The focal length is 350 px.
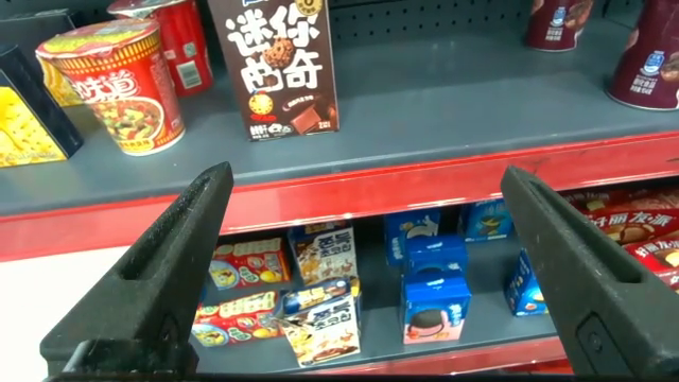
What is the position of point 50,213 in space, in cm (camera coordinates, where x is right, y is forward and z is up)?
(-24.8, 29.8, -1.3)

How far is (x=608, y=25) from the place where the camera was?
51.1 cm

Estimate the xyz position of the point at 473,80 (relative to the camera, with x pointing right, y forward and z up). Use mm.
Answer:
(150, 411, 136)

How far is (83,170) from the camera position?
335 millimetres

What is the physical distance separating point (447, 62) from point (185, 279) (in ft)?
1.480

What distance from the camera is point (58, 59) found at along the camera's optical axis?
0.271 metres

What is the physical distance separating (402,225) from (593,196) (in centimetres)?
35.6

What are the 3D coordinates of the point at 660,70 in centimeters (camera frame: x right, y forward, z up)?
(27.9, 31.7, 11.3)

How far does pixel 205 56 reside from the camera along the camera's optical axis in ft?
1.419

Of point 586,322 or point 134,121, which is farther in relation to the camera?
point 134,121

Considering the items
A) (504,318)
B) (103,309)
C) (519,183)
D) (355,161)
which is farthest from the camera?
(504,318)

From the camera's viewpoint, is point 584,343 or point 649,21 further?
point 649,21

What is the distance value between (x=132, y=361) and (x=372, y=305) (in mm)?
608

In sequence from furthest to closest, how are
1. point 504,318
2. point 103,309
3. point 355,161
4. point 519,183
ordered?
point 504,318, point 355,161, point 519,183, point 103,309

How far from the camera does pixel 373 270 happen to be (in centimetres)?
70.0

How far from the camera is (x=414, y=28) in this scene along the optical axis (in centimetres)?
51.4

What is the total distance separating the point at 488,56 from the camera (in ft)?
1.505

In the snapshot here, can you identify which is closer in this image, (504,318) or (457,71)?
(457,71)

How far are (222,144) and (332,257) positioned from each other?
0.328 m

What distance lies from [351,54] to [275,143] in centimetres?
23.5

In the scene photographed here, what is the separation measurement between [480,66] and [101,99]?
0.406m

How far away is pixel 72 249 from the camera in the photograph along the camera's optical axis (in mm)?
305

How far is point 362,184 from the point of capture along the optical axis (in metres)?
0.304
